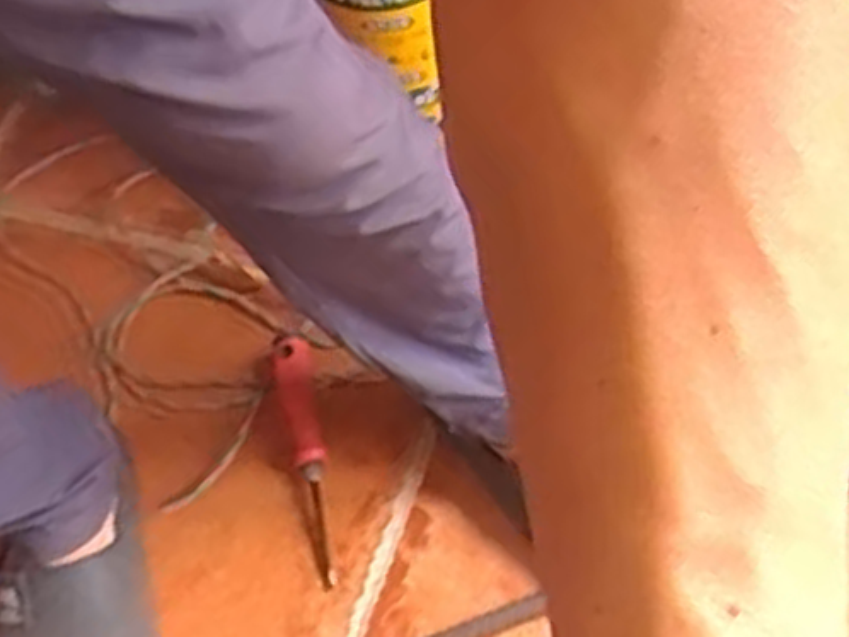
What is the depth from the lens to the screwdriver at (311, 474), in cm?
96.6
